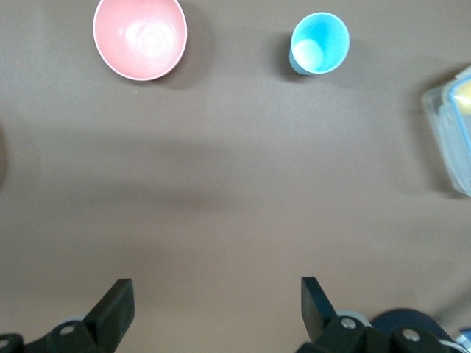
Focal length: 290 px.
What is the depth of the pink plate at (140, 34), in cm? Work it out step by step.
Physical size ≈ 13.4 cm
Edges: (94, 40), (186, 40)
Apparent size = 186 - 94 = 92 px
Distance = focal length * physical size / apparent size = 290 * 13.4 / 92 = 42.2 cm
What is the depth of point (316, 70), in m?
0.45
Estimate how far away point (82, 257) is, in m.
0.53
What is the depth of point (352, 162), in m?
0.48
